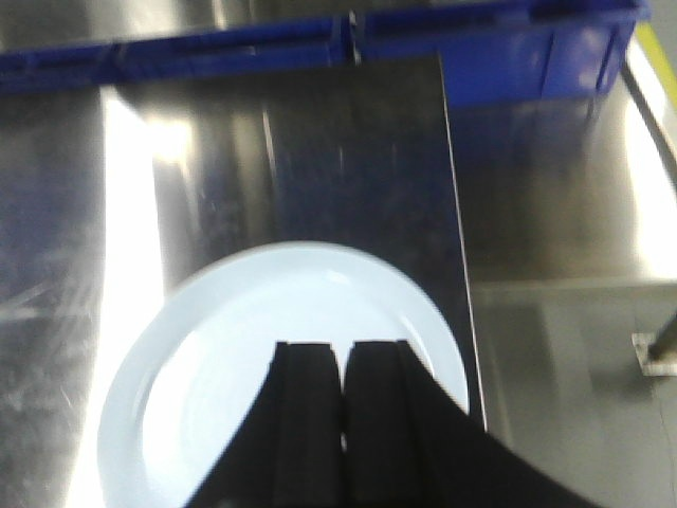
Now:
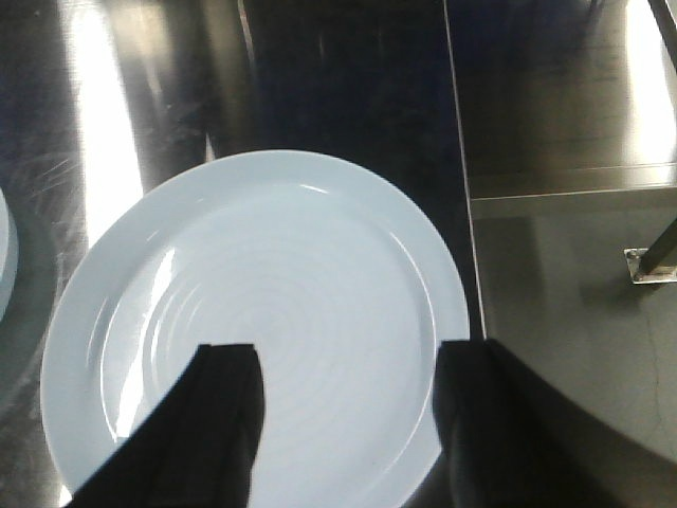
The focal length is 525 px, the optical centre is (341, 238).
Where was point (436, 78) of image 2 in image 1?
[440, 186]
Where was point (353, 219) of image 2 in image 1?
[369, 305]
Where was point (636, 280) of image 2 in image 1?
[645, 370]
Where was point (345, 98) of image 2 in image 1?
[362, 201]
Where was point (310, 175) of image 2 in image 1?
[332, 266]
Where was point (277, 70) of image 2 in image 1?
[305, 175]
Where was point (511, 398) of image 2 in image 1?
on the gripper
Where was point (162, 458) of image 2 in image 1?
on the gripper
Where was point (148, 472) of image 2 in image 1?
on the gripper
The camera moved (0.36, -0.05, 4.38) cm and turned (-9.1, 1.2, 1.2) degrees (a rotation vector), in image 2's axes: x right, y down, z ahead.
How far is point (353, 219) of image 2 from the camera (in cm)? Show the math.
Same point in image 1: (369, 305)
Lens distortion: small
With the camera's turn undone = (369, 305) rotated by (9.1, -1.2, -1.2) degrees = (358, 221)
Disparity in x = 358 - 353 = 5 px, too small to triangulate
Depth ≈ 26.0 cm
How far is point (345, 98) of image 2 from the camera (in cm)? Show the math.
Same point in image 1: (362, 201)
Lens distortion: small
With the camera's turn undone = (362, 201) rotated by (9.1, -1.2, -1.2) degrees = (350, 115)
Disparity in y = 115 - 98 = 17 px
Pixels from centre = 115 - 238 = -123 px
Depth = (focal length × move down - pixels from centre × move ahead) / disparity = (525 × (-0.05) - (-123) × 4.38) / 17 = (-26.25 - (-538.74)) / 17 = 512.49 / 17 = 30.1 cm
